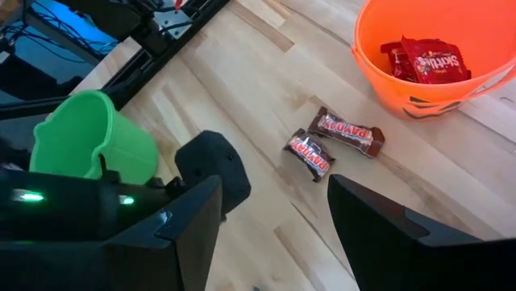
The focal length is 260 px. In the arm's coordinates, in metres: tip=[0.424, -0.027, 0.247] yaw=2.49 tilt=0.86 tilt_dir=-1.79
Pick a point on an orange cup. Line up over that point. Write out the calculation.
Orange cup: at (473, 24)
Where the gripper would land: (356, 232)
Offset right in the picture ~ 0.158 m
Offset up in the picture ~ 0.207 m
Picture right, in the arm's axes = (cos(yaw), sin(yaw)) = (cos(2.49), sin(2.49)) = (-0.795, 0.606)
Picture up, in the arm's axes = (-sin(yaw), cos(yaw)) = (-0.606, -0.795)
Move = offset right * picture right + offset up * picture up = 0.158 * (-0.795, 0.606) + 0.207 * (-0.606, -0.795) = (-0.251, -0.069) m
Target = tip + move = (0.424, -0.027) + (-0.251, -0.069) = (0.173, -0.096) m
Distance to move = sqrt((-0.251)**2 + (-0.069)**2) = 0.260 m
Lined up to begin with (within 0.02 m)? 0.260 >= 0.02, so no
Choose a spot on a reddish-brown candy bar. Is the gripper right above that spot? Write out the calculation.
Reddish-brown candy bar: at (364, 137)
Where the gripper would land: (356, 232)
Offset right in the picture ~ 0.028 m
Offset up in the picture ~ 0.110 m
Picture right, in the arm's axes = (cos(yaw), sin(yaw)) = (cos(2.49), sin(2.49)) = (-0.795, 0.606)
Picture up, in the arm's axes = (-sin(yaw), cos(yaw)) = (-0.606, -0.795)
Move = offset right * picture right + offset up * picture up = 0.028 * (-0.795, 0.606) + 0.110 * (-0.606, -0.795) = (-0.089, -0.070) m
Target = tip + move = (0.424, -0.027) + (-0.089, -0.070) = (0.335, -0.097) m
Distance to move = sqrt((-0.089)**2 + (-0.070)**2) = 0.113 m
Lined up (within 0.02 m)? 0.113 >= 0.02, so no
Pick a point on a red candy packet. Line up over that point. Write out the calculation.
Red candy packet: at (434, 56)
Where the gripper would land: (356, 232)
Offset right in the picture ~ 0.118 m
Offset up in the picture ~ 0.190 m
Picture right, in the arm's axes = (cos(yaw), sin(yaw)) = (cos(2.49), sin(2.49)) = (-0.795, 0.606)
Picture up, in the arm's axes = (-sin(yaw), cos(yaw)) = (-0.606, -0.795)
Move = offset right * picture right + offset up * picture up = 0.118 * (-0.795, 0.606) + 0.190 * (-0.606, -0.795) = (-0.209, -0.080) m
Target = tip + move = (0.424, -0.027) + (-0.209, -0.080) = (0.215, -0.107) m
Distance to move = sqrt((-0.209)**2 + (-0.080)**2) = 0.224 m
Lined up to begin with (within 0.02 m)? 0.224 >= 0.02, so no
